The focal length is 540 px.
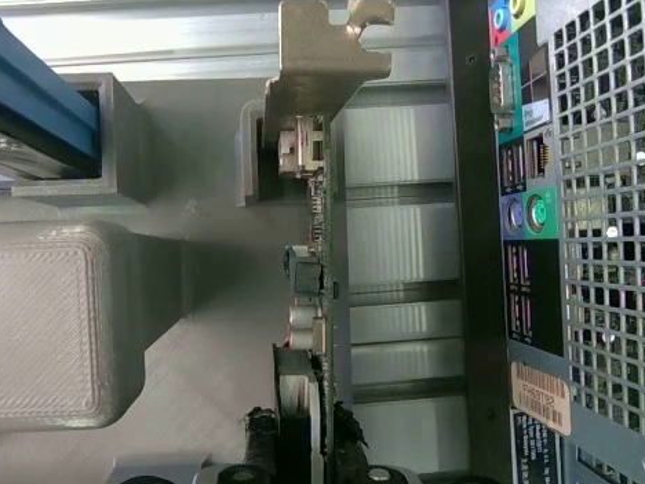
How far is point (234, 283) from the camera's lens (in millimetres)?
210

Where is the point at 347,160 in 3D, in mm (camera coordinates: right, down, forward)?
(10, -33, 222)

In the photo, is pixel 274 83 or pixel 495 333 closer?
pixel 274 83

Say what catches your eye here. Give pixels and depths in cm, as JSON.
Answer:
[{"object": "upright gpu", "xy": [303, 386], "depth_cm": 14.2}]

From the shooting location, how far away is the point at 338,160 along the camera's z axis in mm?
217

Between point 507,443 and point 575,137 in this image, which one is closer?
point 575,137

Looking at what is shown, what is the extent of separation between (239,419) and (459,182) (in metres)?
0.124

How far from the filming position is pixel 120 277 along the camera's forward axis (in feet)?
0.241

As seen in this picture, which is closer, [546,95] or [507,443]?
[546,95]

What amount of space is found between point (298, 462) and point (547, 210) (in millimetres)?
110

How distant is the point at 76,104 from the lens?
15.0 centimetres

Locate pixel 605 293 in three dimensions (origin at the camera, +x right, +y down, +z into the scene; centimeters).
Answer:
(7.7, 1.4, 15.3)

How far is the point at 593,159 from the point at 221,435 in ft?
0.526

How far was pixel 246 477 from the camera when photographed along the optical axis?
100 millimetres

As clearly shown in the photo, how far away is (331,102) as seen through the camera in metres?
0.115

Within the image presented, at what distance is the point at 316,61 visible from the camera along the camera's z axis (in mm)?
92

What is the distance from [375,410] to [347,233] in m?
0.073

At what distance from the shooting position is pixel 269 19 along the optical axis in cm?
21.8
